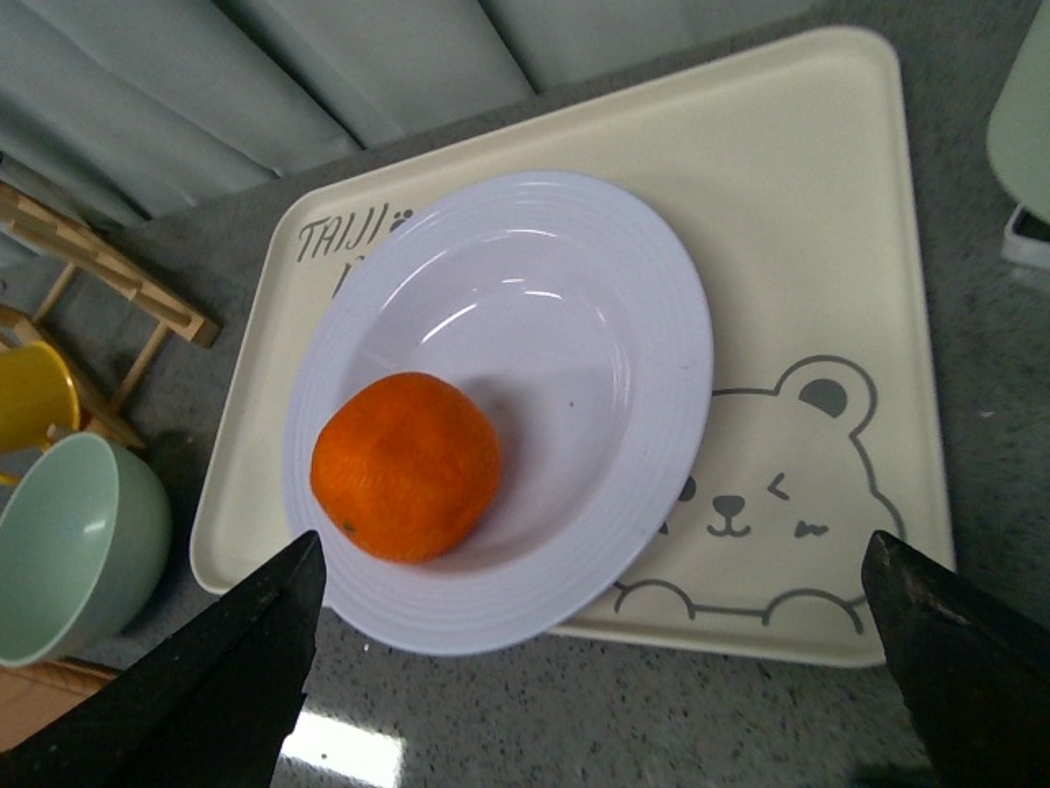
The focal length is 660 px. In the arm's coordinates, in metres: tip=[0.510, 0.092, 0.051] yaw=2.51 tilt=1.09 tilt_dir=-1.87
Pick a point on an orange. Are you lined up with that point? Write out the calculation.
Orange: pixel (406, 458)
Spot straight below the gripper: (787, 647)
Gap right in the image ≈ -0.112 m
Gap up in the image ≈ 0.065 m
Image right, in the arm's axes = (cos(yaw), sin(yaw)) = (cos(2.51), sin(2.51)) = (-0.807, 0.590)
Image up, in the arm's axes = (-sin(yaw), cos(yaw)) = (-0.590, -0.807)
Move = gap right × image right + gap up × image up = -0.112 × (-0.807, 0.590) + 0.065 × (-0.590, -0.807) = (0.052, -0.119) m
New position = tip + move = (0.510, 0.092) + (0.052, -0.119) = (0.562, -0.027) m
Length of the move = √(0.052² + (-0.119)²) = 0.130 m
Lined up (within 0.02 m)? 0.130 ≥ 0.02, so no
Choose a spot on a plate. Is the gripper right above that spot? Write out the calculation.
Plate: pixel (542, 291)
Spot straight below the gripper: (787, 647)
Gap right in the image ≈ -0.090 m
Gap up in the image ≈ 0.172 m
Image right, in the arm's axes = (cos(yaw), sin(yaw)) = (cos(2.51), sin(2.51)) = (-0.807, 0.590)
Image up, in the arm's axes = (-sin(yaw), cos(yaw)) = (-0.590, -0.807)
Move = gap right × image right + gap up × image up = -0.090 × (-0.807, 0.590) + 0.172 × (-0.590, -0.807) = (-0.029, -0.192) m
New position = tip + move = (0.510, 0.092) + (-0.029, -0.192) = (0.481, -0.100) m
Length of the move = √((-0.029)² + (-0.192)²) = 0.194 m
Lined up (within 0.02 m)? 0.194 ≥ 0.02, so no
